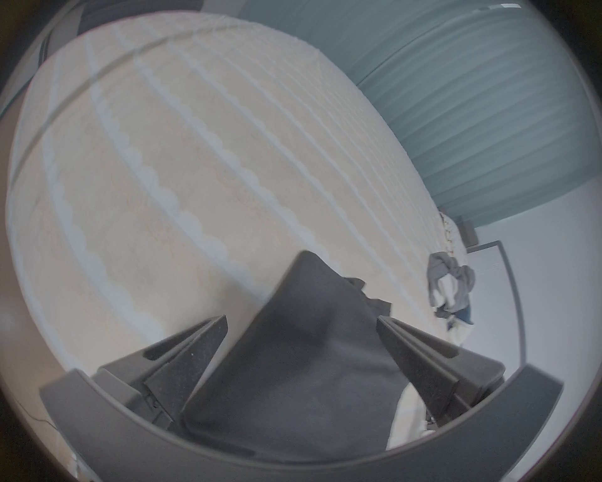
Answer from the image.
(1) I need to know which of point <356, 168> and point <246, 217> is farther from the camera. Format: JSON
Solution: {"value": "point <356, 168>"}
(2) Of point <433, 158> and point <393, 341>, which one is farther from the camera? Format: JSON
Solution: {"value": "point <433, 158>"}
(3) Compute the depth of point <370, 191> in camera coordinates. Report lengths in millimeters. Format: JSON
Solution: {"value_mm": 310}
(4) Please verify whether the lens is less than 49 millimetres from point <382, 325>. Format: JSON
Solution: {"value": false}
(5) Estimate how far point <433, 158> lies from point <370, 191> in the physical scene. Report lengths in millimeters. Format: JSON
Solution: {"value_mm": 1345}
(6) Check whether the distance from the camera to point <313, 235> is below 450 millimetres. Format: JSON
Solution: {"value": true}
